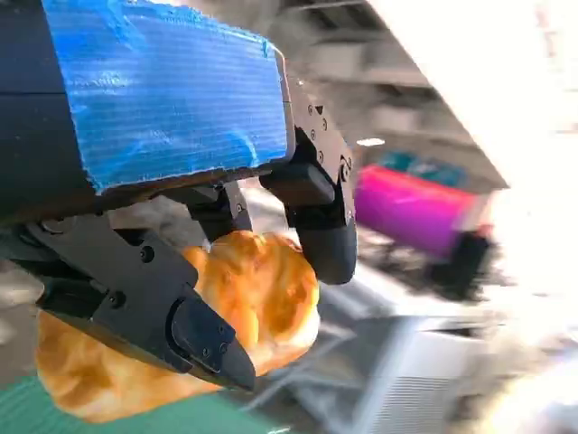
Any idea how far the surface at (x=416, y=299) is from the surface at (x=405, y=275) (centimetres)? Roughly 39.3 cm in a straight line.
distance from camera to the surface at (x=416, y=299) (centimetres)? Roughly 129.4 cm from the viewpoint.
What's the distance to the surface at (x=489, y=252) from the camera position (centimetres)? It's about 149.9 cm away.
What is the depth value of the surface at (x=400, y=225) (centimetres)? I'd say 152.1 cm.
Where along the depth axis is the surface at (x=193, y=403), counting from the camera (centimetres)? Maybe 40.5 cm.
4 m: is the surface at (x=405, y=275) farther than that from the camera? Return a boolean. False
